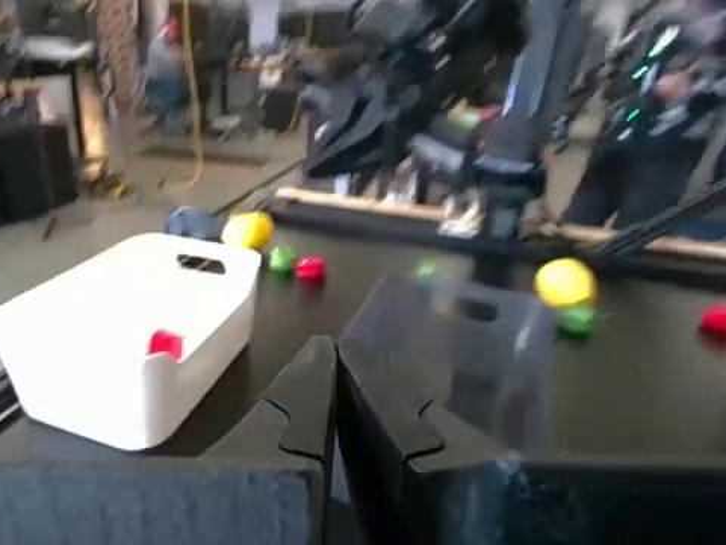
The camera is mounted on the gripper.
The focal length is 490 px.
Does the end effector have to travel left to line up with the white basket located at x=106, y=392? yep
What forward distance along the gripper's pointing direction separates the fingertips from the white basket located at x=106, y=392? approximately 0.173 m
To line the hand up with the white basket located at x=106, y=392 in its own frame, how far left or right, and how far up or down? left: 0.131 m, down: 0.122 m
